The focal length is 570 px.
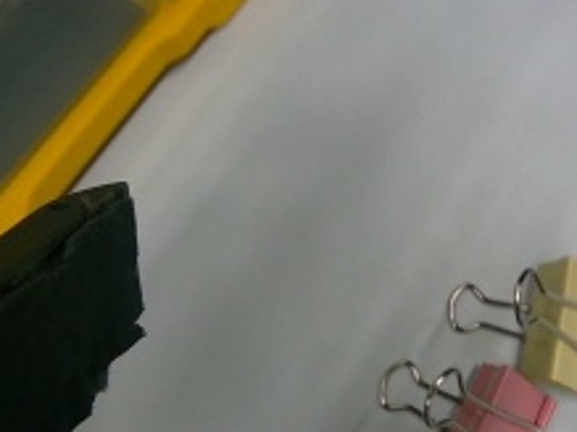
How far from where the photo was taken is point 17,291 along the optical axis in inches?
2.68

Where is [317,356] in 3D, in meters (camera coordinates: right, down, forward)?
(0.011, 0.051, 0.210)

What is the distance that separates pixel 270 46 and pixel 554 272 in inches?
6.12

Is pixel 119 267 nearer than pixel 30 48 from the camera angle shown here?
Yes

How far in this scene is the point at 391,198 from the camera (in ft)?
0.739

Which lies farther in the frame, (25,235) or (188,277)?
(188,277)

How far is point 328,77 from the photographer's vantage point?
0.248 meters

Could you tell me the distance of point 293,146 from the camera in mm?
240

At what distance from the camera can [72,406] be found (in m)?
0.076

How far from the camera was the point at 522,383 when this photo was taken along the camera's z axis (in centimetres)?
18.1

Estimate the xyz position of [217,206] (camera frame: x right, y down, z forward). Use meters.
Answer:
(-0.028, -0.004, 0.237)

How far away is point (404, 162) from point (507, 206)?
4.4cm

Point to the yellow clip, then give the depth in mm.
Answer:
[567, 330], 180 mm

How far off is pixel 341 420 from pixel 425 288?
56 millimetres

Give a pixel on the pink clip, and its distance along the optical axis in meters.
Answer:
[491,428], 0.177 meters

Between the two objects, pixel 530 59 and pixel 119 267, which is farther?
pixel 530 59

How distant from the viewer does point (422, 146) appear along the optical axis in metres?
0.230

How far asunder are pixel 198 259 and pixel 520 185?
5.12 inches

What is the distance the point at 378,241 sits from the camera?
0.724ft
